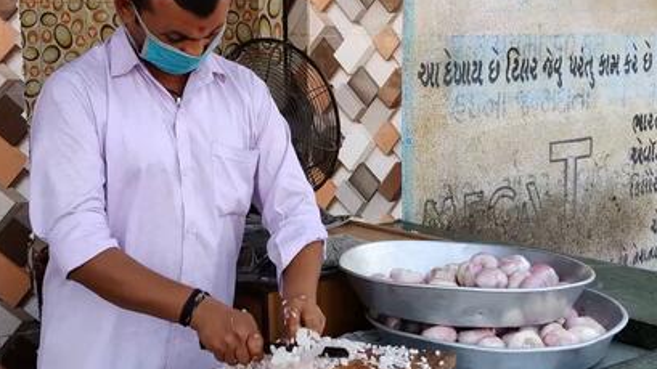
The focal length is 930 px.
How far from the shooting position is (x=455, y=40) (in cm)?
423

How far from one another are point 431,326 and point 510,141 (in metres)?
2.74

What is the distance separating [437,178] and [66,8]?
180cm

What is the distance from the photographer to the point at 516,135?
467 cm

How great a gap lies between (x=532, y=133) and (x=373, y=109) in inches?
50.3

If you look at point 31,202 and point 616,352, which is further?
point 616,352

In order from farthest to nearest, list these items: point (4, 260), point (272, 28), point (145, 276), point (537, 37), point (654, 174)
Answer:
point (654, 174) > point (537, 37) > point (272, 28) > point (4, 260) > point (145, 276)

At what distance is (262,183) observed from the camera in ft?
7.21

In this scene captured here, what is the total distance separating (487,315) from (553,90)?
3.09m

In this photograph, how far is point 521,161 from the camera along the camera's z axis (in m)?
4.73

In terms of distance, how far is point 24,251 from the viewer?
113 inches

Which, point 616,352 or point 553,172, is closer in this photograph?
point 616,352

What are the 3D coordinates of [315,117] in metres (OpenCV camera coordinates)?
(-0.04, -0.21, 2.91)

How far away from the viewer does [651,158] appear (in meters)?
5.61

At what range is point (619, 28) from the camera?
5.20m

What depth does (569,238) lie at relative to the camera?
511cm

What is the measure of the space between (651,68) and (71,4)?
11.4ft

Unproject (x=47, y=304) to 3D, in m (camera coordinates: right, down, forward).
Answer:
(-0.64, 0.27, 2.10)

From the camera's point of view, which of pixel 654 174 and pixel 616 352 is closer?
pixel 616 352

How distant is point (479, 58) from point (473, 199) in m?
0.67

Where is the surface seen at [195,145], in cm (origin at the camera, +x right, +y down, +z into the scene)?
(-29, -9, 204)

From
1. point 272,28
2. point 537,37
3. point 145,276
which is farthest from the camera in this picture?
point 537,37

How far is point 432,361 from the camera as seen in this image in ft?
5.74
